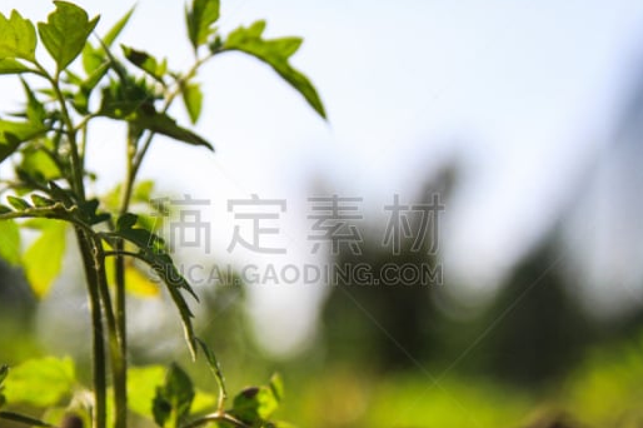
<question>Distance between the green leaf at (169, 280) and the plant stem at (96, 339) please
Roughly is fine. Tell me briefly.</question>
<answer>Best guess: 6cm.</answer>
<question>What depth would a depth sensor at the camera report for the plant stem at (96, 339)? Roughly is fine. Tell me briefly.</question>
<answer>Approximately 49cm.</answer>
